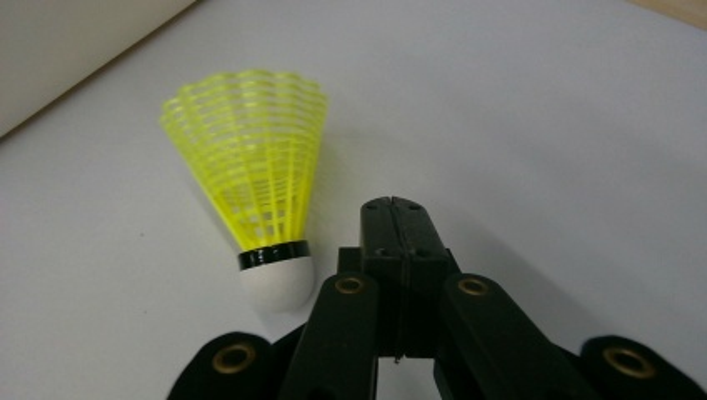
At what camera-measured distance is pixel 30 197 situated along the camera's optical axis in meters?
0.20

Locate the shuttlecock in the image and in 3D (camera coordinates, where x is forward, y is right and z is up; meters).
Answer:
(254, 195), at (0.127, -0.034, 0.001)

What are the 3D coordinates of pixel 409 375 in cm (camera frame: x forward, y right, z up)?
(11.8, 1.8, -5.8)

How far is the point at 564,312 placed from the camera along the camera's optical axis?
123 mm

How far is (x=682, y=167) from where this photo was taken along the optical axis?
136 millimetres

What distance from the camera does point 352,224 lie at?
0.15m

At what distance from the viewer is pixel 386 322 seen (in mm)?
74

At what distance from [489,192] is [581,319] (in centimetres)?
5.5

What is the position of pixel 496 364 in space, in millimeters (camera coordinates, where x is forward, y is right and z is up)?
(50, 20, -23)

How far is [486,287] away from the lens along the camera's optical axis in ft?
0.22

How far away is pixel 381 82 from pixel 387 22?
0.04 meters

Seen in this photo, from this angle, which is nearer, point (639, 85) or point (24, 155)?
point (639, 85)

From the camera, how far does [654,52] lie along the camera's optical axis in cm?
16.0

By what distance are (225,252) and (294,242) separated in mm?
48

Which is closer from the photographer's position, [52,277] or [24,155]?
[52,277]

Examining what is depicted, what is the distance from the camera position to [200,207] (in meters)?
0.17

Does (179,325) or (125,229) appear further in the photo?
(125,229)

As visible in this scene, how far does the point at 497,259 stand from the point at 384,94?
0.10 m
